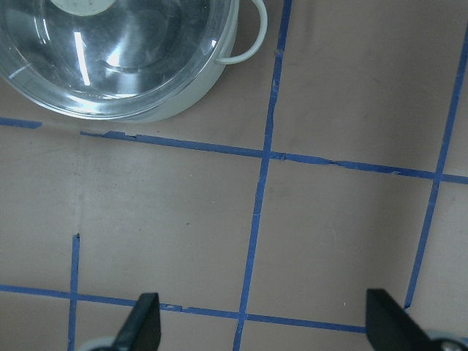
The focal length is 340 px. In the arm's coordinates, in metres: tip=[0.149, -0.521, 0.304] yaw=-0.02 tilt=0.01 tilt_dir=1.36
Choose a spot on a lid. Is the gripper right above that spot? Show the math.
Lid: pixel (90, 58)
Where the gripper would land: (244, 195)
Gap right in the picture ≈ -0.160 m
Gap up in the picture ≈ 0.163 m
Picture right, in the arm's axes = (cos(yaw), sin(yaw)) = (cos(-0.02), sin(-0.02)) = (1.000, -0.020)
Picture up, in the arm's axes = (-sin(yaw), cos(yaw)) = (0.020, 1.000)
Move = gap right * picture right + gap up * picture up = -0.160 * (1.000, -0.020) + 0.163 * (0.020, 1.000) = (-0.157, 0.166) m
Target = tip + move = (0.149, -0.521) + (-0.157, 0.166) = (-0.008, -0.355) m
Distance to move = sqrt((-0.157)^2 + 0.166^2) = 0.228 m
Lined up (within 0.02 m)? 0.228 >= 0.02, so no
